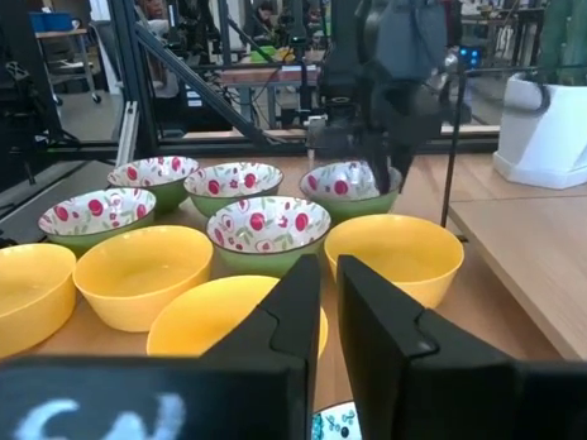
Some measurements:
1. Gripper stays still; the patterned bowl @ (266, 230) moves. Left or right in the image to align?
right
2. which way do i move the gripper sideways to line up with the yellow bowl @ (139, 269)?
left
